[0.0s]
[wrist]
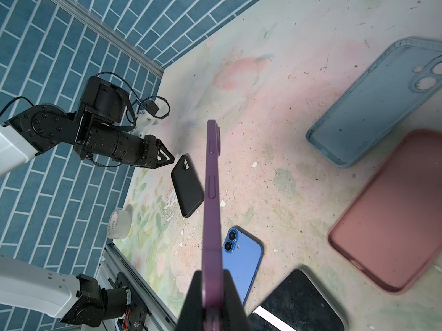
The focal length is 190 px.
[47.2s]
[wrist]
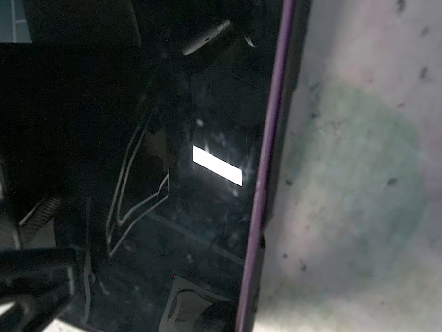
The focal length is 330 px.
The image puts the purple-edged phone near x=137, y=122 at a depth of 8.2 centimetres.
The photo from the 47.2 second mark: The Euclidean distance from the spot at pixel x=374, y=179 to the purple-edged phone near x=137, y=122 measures 5.8 centimetres.
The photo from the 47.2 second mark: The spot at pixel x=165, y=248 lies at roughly 9.3 centimetres from the camera.
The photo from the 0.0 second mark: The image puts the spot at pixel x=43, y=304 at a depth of 31.0 centimetres.
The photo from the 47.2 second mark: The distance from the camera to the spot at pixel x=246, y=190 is 8.1 centimetres.
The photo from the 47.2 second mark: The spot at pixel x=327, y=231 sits 8.3 centimetres from the camera.
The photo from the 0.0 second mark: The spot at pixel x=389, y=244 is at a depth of 19.9 centimetres.
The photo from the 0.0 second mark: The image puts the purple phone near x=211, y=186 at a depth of 9.7 centimetres.
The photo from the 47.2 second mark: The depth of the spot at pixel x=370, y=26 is 6.4 centimetres.
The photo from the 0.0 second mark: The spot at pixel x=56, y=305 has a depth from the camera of 32.3 centimetres.
